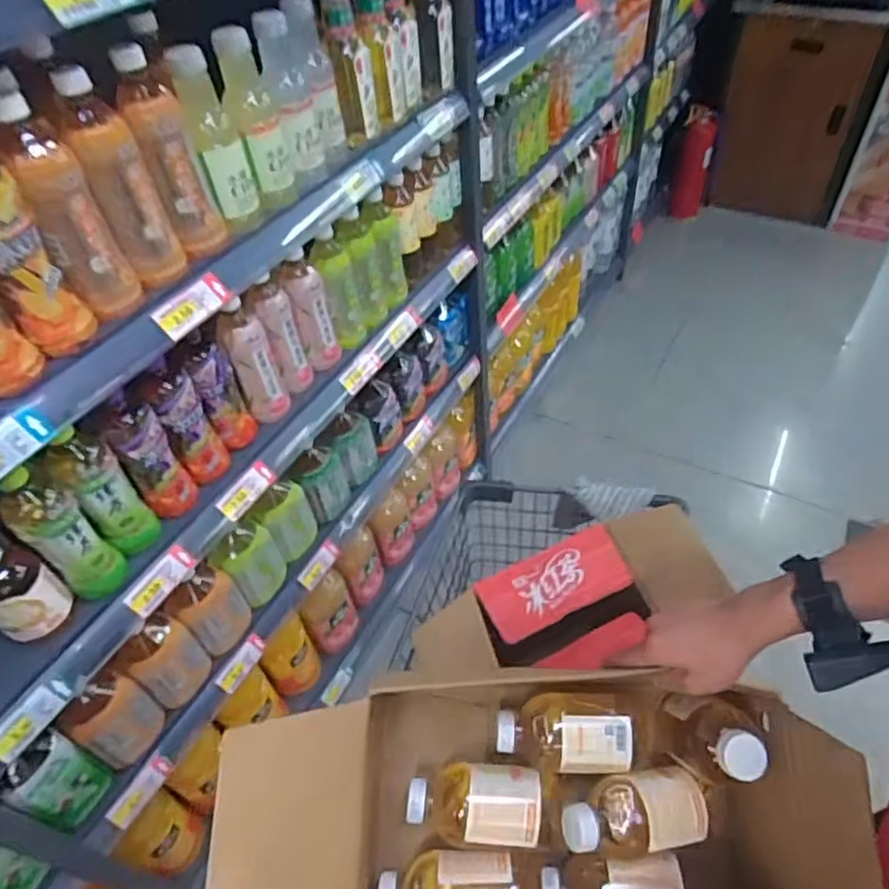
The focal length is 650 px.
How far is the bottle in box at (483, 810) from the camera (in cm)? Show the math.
Opposite edges: (405, 805), (545, 810)
True span ≈ 14.3 cm
Apparent span = sqrt((545 - 405)^2 + (810 - 805)^2) = 140 px
Depth = focal length * true span / apparent span = 650 * 14.3 / 140 = 66.4 cm
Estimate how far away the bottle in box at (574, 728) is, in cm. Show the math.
Opposite edges: (494, 732), (637, 732)
True span ≈ 14.9 cm
Apparent span = 637 - 494 = 143 px
Depth = focal length * true span / apparent span = 650 * 14.9 / 143 = 67.7 cm
